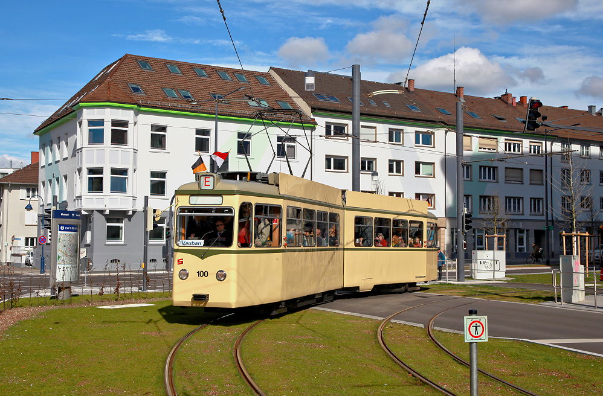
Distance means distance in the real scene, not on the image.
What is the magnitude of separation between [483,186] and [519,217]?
4.76 metres

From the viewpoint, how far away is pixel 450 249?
56.1 meters

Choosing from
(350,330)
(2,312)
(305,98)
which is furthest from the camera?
(305,98)

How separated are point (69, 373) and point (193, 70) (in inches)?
1653

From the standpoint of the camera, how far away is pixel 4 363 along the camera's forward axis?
1021cm

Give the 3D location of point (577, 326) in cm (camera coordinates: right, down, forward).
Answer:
(607, 283, 1551)

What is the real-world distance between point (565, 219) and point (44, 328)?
5114 centimetres

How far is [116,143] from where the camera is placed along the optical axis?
141 ft

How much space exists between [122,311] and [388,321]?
6581 millimetres

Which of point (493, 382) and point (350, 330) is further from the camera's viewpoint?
point (350, 330)

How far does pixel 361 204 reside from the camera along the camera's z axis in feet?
69.5

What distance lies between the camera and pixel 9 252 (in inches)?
2349

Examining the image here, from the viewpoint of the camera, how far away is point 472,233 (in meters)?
57.9

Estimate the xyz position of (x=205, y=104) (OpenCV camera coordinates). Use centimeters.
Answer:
(-621, -605, 4563)

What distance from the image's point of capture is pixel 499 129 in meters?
59.5

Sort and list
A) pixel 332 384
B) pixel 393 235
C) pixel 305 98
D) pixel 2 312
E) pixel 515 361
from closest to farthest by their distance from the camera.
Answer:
pixel 332 384 → pixel 515 361 → pixel 2 312 → pixel 393 235 → pixel 305 98

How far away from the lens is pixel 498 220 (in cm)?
5715

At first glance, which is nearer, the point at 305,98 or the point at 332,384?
the point at 332,384

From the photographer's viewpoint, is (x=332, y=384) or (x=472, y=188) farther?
(x=472, y=188)

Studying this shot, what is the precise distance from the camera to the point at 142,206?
43.9m

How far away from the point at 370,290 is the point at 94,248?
2448 cm

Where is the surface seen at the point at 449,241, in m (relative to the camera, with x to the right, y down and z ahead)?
(11.78, 3.49, 56.25)

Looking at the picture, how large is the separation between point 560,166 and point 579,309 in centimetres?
4645
